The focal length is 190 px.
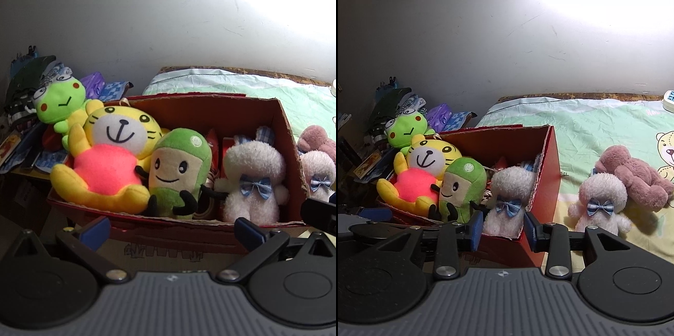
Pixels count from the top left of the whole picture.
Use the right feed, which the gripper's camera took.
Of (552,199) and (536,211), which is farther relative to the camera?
(552,199)

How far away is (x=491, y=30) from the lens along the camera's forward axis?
548 millimetres

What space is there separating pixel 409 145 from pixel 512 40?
0.49m

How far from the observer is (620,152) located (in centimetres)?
30.1

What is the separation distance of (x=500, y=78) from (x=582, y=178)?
527 millimetres

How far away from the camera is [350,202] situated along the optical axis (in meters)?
1.06

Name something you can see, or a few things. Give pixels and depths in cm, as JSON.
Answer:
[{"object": "green frog plush", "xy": [406, 129], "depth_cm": 53.4}, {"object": "pink-brown bear", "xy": [636, 176], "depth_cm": 26.5}, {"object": "blue bow", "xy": [514, 208], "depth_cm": 25.4}, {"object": "yellow tiger plush", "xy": [419, 178], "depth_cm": 32.5}, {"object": "red cardboard box", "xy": [545, 181], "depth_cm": 25.9}]

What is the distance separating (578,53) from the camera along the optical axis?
513 mm

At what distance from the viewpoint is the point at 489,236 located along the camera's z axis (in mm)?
196

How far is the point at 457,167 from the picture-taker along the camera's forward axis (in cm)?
30.4

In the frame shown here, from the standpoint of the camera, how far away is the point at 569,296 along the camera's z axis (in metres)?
0.04

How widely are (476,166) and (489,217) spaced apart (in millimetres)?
88

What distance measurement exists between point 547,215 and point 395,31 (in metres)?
0.99

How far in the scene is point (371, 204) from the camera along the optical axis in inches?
41.76

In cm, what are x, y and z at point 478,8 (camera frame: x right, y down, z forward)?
(-9.2, -54.9, 48.9)

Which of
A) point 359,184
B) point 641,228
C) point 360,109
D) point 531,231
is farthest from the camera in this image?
point 360,109

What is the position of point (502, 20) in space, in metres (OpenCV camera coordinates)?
(-0.009, -0.491, 0.509)

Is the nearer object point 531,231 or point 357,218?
point 531,231
